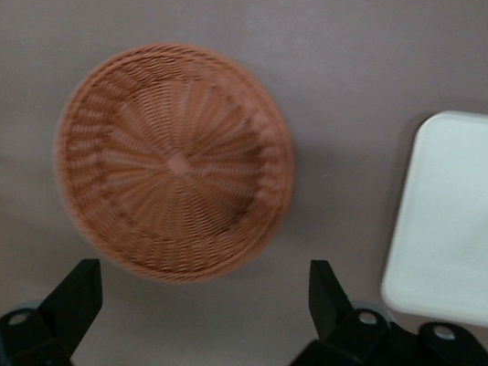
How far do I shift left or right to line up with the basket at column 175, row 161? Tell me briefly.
Probably 6cm left.
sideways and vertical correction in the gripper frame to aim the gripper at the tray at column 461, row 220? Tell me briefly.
It's 30cm right and 8cm down.
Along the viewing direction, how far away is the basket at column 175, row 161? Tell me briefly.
It's about 47cm away.
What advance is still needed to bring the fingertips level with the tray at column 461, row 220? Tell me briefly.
Close to 27cm.
